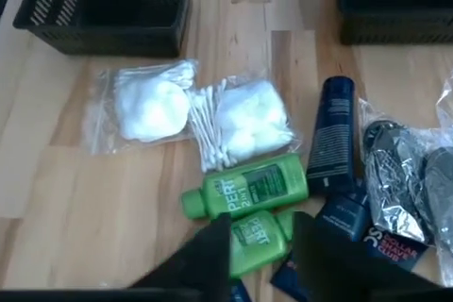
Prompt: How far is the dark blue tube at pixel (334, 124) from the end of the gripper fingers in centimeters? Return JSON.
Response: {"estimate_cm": 16.6}

